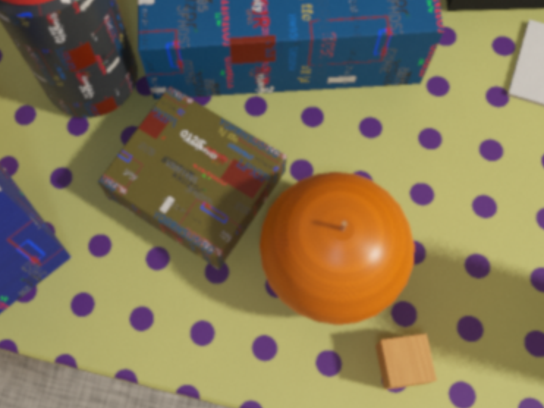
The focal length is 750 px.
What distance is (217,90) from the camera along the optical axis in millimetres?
466

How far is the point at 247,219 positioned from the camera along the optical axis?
431 millimetres

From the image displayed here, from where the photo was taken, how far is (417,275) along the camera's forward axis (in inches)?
17.44

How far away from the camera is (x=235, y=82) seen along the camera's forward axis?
0.458 meters

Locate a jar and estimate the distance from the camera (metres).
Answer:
(54, 0), 0.345 metres

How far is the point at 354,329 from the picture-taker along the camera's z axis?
1.422ft

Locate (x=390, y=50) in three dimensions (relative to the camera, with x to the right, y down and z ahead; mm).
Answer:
(68, -88, 432)

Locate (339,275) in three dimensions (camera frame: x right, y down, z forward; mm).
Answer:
(32, 34, 371)

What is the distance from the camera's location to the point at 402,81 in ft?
1.548

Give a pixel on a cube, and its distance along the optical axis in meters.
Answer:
(405, 361), 0.405 meters

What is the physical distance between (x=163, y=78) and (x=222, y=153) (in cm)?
6.1

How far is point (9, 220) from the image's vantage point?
0.346 meters

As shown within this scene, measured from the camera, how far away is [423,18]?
1.365ft
